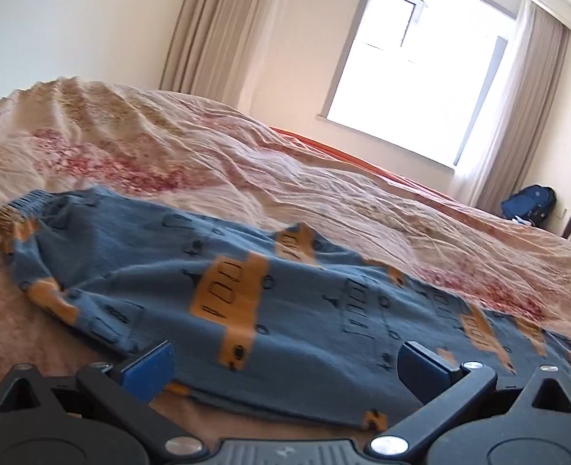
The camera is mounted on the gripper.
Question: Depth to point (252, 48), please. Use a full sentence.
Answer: The photo places point (252, 48) at a depth of 2449mm.

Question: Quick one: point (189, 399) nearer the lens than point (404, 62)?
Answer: yes

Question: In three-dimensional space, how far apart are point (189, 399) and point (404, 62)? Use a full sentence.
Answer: From point (189, 399) to point (404, 62) it is 3708mm.

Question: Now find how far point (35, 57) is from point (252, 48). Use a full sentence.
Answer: Measured point to point, point (252, 48) and point (35, 57) are 1674mm apart.

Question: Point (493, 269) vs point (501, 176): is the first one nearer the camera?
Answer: yes

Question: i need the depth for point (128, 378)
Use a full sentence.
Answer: From the lens, point (128, 378) is about 94mm away.

